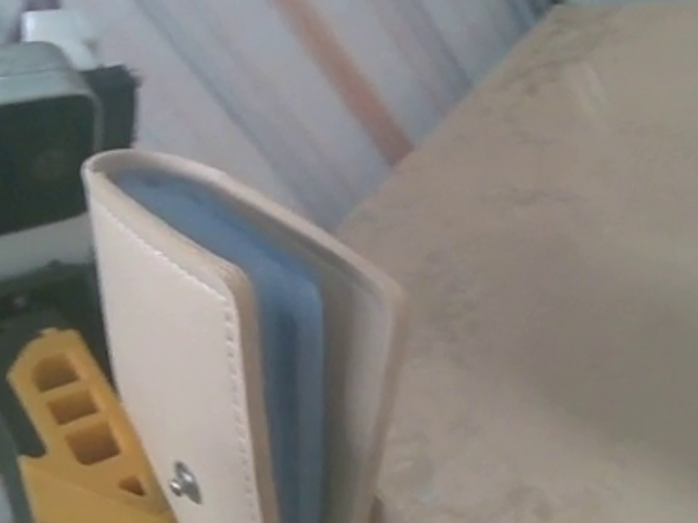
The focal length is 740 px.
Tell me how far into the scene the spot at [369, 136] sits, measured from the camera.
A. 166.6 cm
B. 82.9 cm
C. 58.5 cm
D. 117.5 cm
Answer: B.
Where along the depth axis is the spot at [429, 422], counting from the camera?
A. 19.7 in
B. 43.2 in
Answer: A.
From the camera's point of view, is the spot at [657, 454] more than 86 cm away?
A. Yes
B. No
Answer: B.
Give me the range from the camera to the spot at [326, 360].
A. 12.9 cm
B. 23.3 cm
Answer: A.
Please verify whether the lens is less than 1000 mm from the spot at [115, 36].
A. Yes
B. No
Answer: A.
